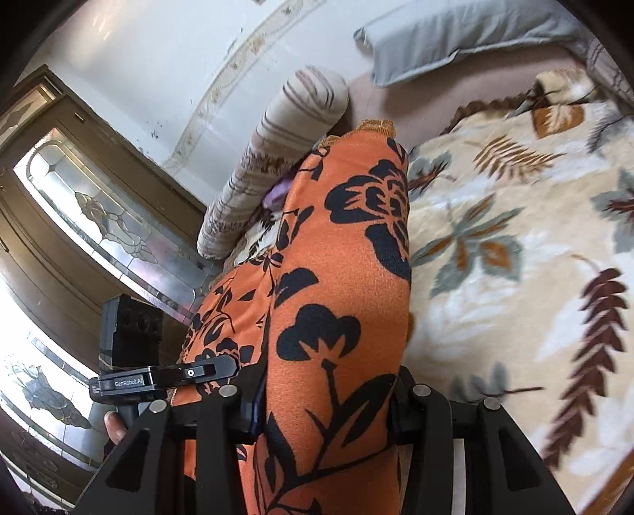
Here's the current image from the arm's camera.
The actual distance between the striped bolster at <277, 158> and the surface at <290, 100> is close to 153 millimeters.
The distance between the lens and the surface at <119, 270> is 813 millimeters.
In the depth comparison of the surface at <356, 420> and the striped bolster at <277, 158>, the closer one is the surface at <356, 420>.
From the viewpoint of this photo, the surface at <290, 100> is 383 millimeters away.
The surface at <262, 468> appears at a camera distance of 71 millimeters.
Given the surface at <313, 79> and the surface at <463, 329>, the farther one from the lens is the surface at <313, 79>.
